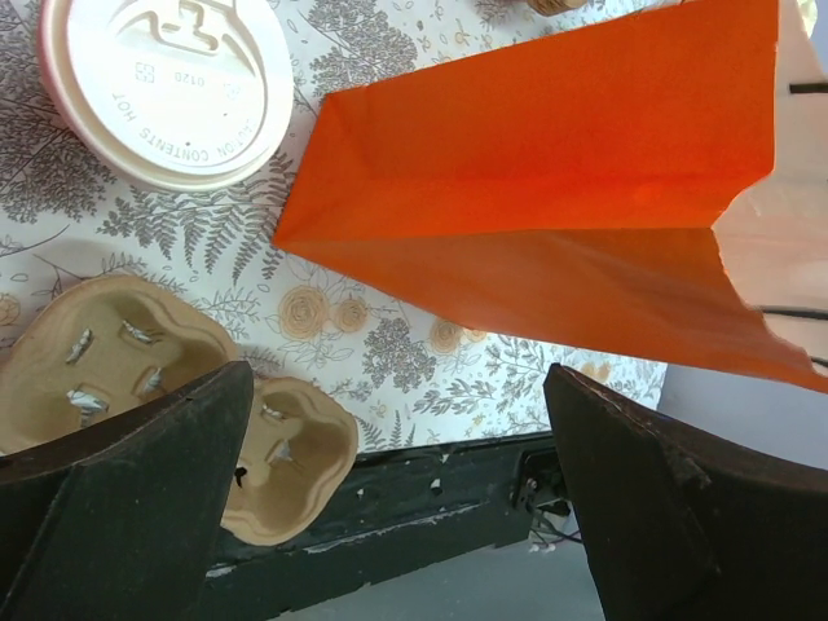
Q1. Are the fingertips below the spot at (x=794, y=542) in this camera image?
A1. no

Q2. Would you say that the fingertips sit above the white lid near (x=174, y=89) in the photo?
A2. no

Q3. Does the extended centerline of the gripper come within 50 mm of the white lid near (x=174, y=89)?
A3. no

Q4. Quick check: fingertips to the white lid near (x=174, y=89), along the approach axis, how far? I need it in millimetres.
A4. 98

